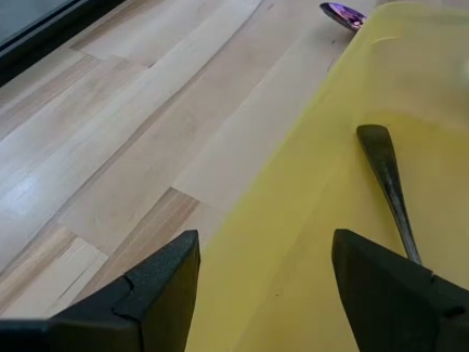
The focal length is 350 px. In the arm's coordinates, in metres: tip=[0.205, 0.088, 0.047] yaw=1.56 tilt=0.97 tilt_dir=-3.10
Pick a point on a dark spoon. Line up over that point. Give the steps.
Dark spoon: pixel (373, 134)
Spot straight below the gripper: (267, 308)
Error right in the picture ≈ 0.071 m
Error up in the picture ≈ 0.104 m
Picture right, in the arm's axes = (cos(yaw), sin(yaw)) = (cos(1.56), sin(1.56)) = (0.011, 1.000)
Picture up, in the arm's axes = (-sin(yaw), cos(yaw)) = (-1.000, 0.011)
Move = error right × picture right + error up × picture up = 0.071 × (0.011, 1.000) + 0.104 × (-1.000, 0.011) = (-0.103, 0.072) m
Target = tip + move = (0.205, 0.088) + (-0.103, 0.072) = (0.102, 0.160) m
Length of the move = √((-0.103)² + 0.072²) = 0.126 m
Lined up before moving (within 0.02 m)? 0.126 ≥ 0.02, so no
